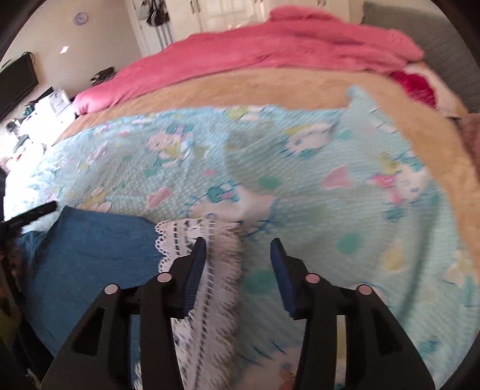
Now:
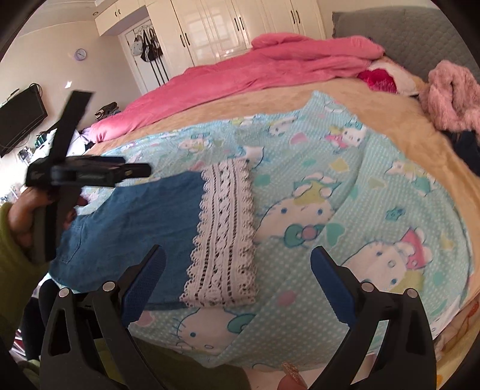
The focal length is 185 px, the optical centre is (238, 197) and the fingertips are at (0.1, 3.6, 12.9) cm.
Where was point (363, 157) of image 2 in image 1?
[428, 245]
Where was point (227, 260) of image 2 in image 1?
out of view
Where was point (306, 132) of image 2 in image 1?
[350, 166]
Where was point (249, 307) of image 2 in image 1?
out of view
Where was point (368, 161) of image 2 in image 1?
[432, 257]
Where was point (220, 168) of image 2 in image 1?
[188, 235]
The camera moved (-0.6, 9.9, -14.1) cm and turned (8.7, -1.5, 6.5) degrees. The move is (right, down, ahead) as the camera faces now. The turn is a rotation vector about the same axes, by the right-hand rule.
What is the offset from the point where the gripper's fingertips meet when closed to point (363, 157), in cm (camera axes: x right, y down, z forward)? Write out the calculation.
Match in image 1: (428, 245)
Lens distortion: too large to triangulate
Depth ~ 22.3 cm
Right of the camera ~ 18.7 cm
Down from the camera ~ -6.0 cm
Offset = (right, down, depth) - fingertips = (18.7, -6.0, 22.3) - (0.1, 3.6, 12.9) = (18.6, -9.6, 9.4) cm
Between the fingers? no
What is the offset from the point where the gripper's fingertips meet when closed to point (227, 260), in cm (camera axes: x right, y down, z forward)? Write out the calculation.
Match in image 1: out of view, so can't triangulate
Depth ~ 16.9 cm
Right of the camera ~ -1.0 cm
Down from the camera ~ 6.0 cm
Offset = (right, down, depth) - fingertips = (-1.0, 6.0, 16.9) - (0.1, 3.6, 12.9) = (-1.1, 2.4, 4.0) cm
Between the fingers? no
